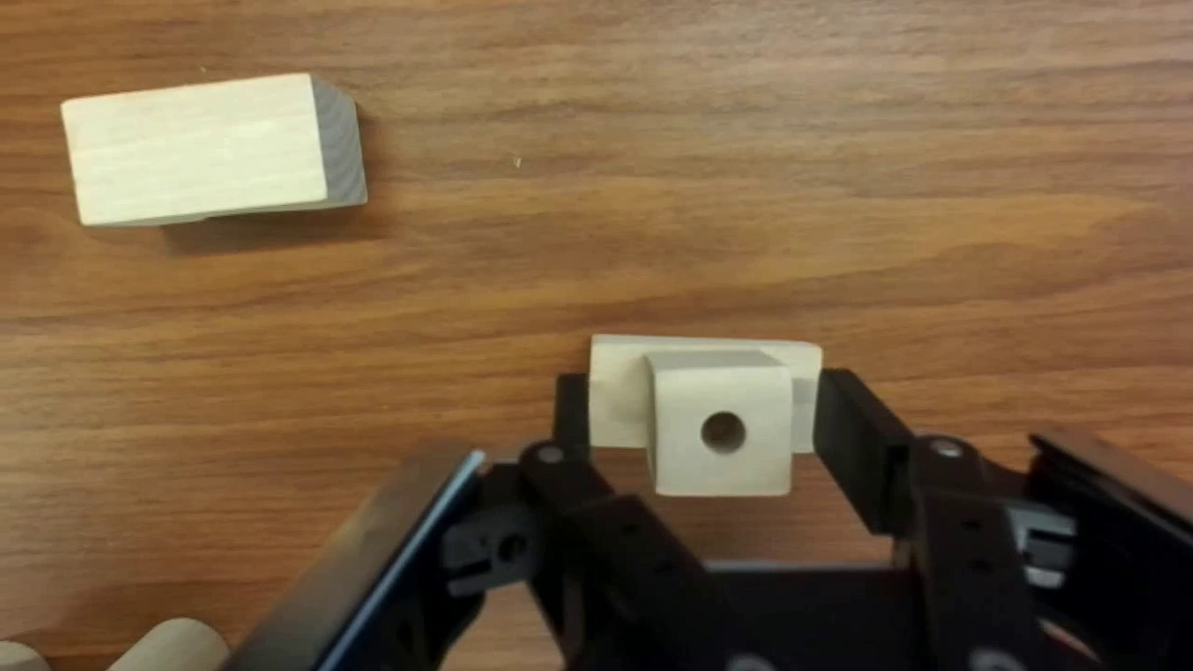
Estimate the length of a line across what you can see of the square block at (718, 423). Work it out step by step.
Physical size ≈ 3.3 cm
Opposite edges: (654, 424), (792, 422)
Size in the image = √((792 − 654)² + (424 − 422)²) = 138 px
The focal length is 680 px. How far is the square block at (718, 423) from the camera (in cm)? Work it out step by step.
Distance = focal length × physical size / size in the image = 680 × 3.3 / 138 = 16.3 cm
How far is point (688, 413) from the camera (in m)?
0.162
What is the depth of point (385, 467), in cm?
20.4
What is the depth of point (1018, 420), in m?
0.196
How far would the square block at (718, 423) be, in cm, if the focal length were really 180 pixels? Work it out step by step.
Distance = focal length × physical size / size in the image = 180 × 3.3 / 138 = 4.3 cm
